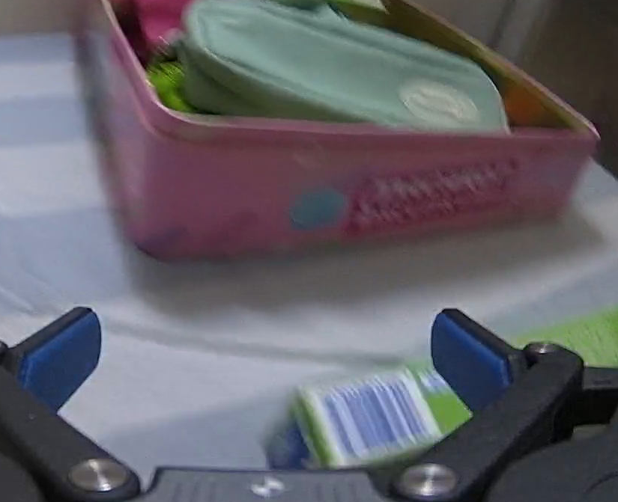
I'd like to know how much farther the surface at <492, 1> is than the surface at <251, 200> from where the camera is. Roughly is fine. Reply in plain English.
The surface at <492, 1> is 365 millimeters farther back.
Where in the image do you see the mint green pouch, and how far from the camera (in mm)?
<330, 63>, 316 millimeters
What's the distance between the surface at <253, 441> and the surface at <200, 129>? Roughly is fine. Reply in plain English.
roughly 128 millimeters
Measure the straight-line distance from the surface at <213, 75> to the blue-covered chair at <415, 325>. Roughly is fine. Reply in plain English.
There isn't a blue-covered chair in this view.
